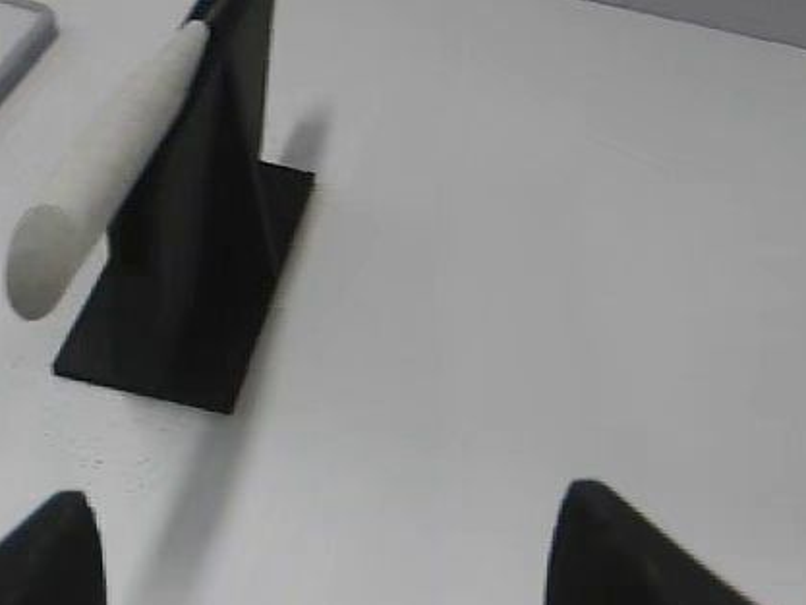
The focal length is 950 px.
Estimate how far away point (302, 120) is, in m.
0.52
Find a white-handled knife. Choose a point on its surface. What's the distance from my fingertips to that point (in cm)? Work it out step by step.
Where the fingertips would meet: at (333, 563), depth: about 12.1 cm
White-handled knife: at (99, 167), depth: about 26.8 cm
Ahead = object depth - fingertip depth = 26.8 - 12.1 = 14.7 cm
Right of the fingertips: about -6.7 cm
Down from the fingertips: about -8.1 cm
Total distance = sqrt(ahead^2 + right^2 + down^2) = sqrt(14.7^2 + (-6.7)^2 + (-8.1)^2) = 18.1 cm
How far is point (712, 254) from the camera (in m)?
0.49
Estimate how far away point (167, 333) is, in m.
0.37
